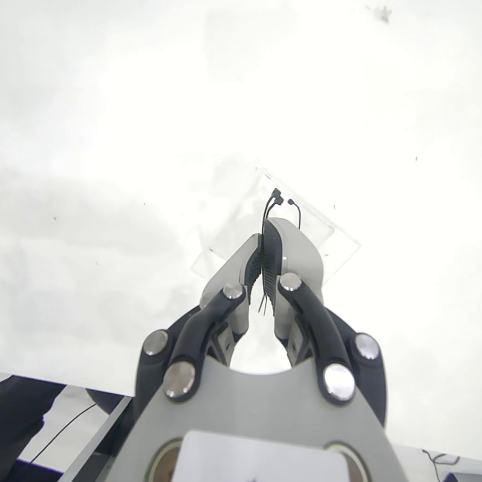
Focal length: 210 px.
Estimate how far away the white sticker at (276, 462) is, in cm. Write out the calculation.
Actual size ≈ 3.6 cm
Edge pixels: (177, 462), (346, 462)
Apparent size = 346 - 177 = 169 px
Depth = focal length · actual size / apparent size = 210 · 3.6 / 169 = 4.5 cm
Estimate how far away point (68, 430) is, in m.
1.134
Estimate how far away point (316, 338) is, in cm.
6.4
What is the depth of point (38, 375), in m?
0.226
